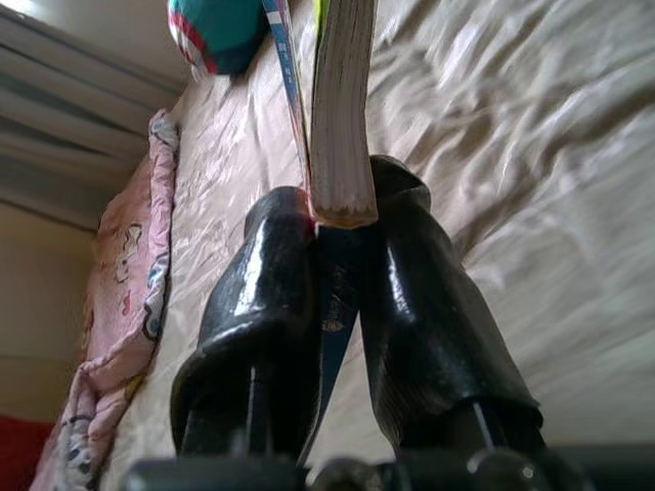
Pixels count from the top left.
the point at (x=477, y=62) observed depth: 39 centimeters
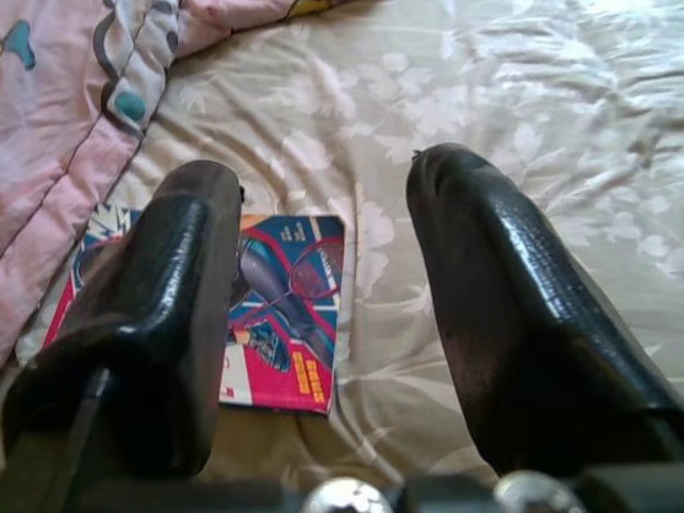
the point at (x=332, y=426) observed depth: 33 centimeters
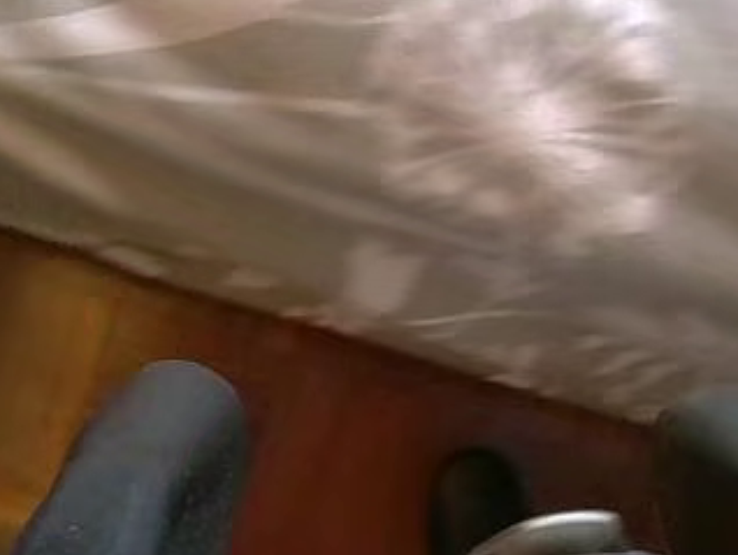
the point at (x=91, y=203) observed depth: 31 centimeters
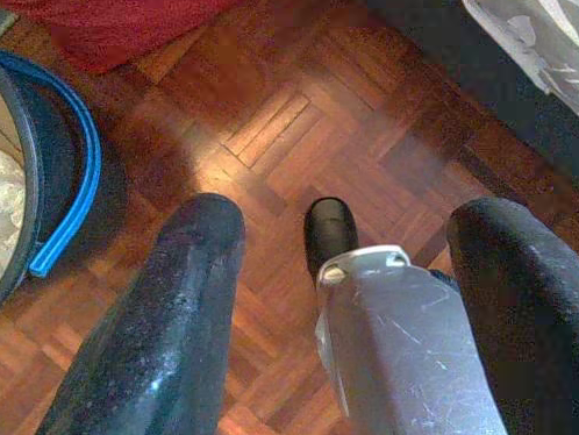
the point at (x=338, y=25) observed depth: 63 centimeters
